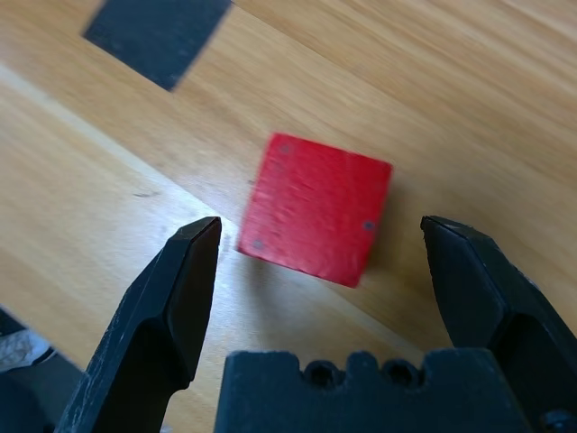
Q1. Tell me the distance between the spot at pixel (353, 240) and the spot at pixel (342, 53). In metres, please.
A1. 0.09

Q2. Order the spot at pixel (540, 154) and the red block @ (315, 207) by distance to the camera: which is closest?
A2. red block @ (315, 207)

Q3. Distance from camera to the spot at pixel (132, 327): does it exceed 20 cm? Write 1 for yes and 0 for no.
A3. 0

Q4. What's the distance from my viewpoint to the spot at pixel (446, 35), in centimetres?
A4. 15

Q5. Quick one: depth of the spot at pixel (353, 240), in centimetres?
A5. 11

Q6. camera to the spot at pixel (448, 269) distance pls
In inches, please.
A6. 4

